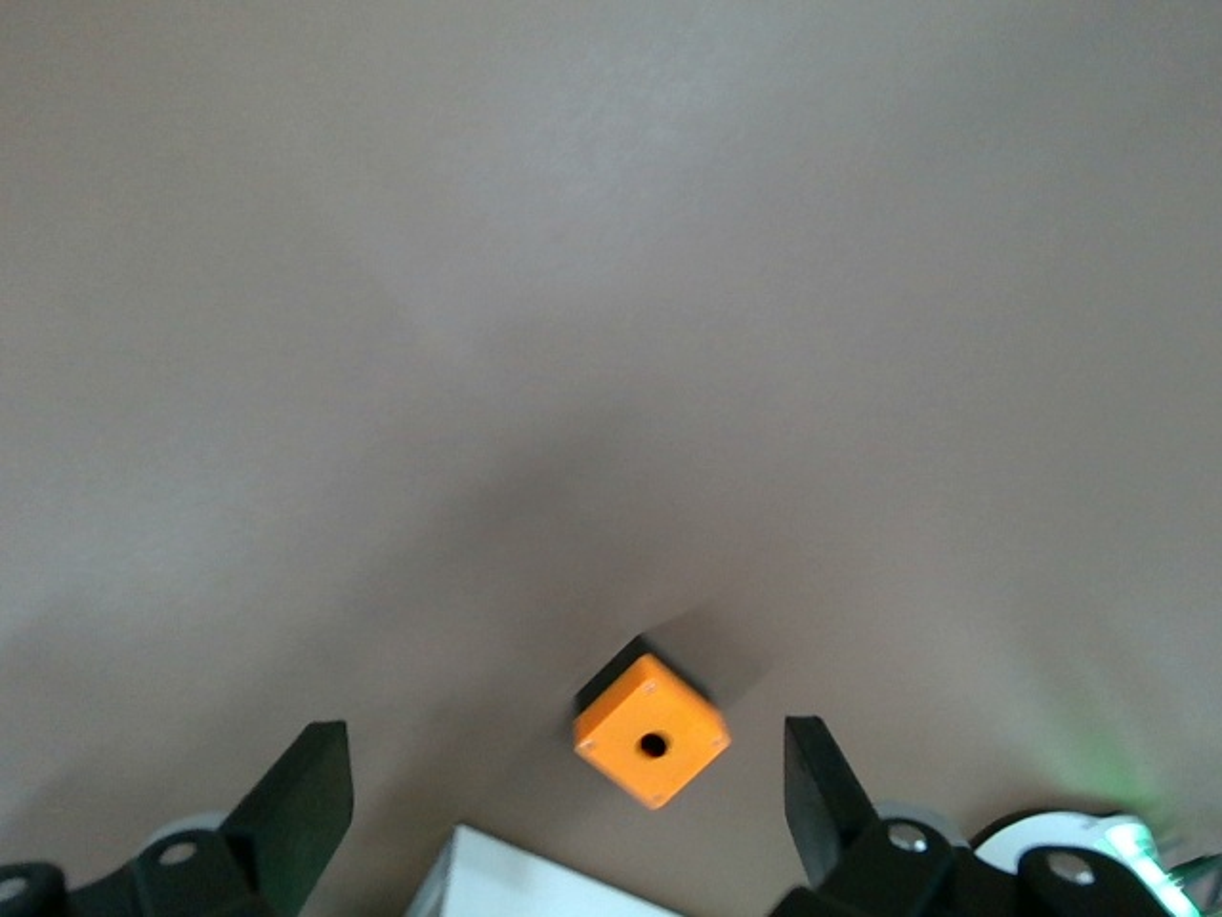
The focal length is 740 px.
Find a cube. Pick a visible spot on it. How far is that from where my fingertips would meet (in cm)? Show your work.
Where the fingertips would meet: pixel (566, 730), depth ~ 16.4 cm
Cube: pixel (650, 730), depth ~ 49.1 cm
Ahead = object depth - fingertip depth = 49.1 - 16.4 = 32.7 cm
Right of the fingertips ~ 3.4 cm
Down from the fingertips ~ 12.0 cm
Distance = sqrt(ahead**2 + right**2 + down**2) = sqrt(32.7**2 + 3.4**2 + 12.0**2) = 35.0 cm
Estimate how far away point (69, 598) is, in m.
0.504
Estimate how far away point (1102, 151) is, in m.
0.475
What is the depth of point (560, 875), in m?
0.572
